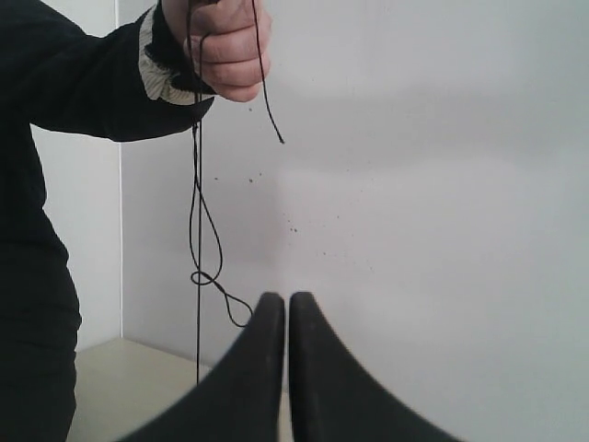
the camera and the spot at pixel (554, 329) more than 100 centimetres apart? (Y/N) N.
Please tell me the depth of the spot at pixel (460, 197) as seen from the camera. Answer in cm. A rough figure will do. 69
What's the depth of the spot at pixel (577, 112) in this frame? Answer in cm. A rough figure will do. 61
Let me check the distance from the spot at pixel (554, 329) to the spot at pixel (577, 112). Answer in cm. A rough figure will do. 30
